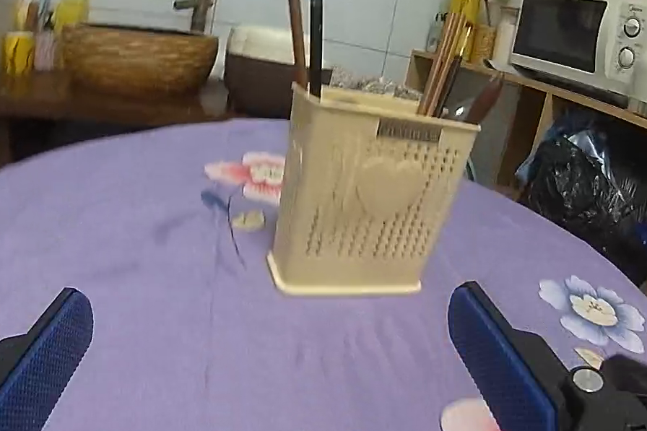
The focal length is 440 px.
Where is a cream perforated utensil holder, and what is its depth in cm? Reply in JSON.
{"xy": [371, 171], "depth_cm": 30.9}
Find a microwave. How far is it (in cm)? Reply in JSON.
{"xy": [576, 37], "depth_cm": 87.4}
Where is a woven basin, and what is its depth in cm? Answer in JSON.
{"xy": [123, 61], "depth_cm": 84.9}
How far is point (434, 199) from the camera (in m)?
0.332
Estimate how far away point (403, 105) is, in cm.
36.8
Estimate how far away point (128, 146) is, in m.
0.581
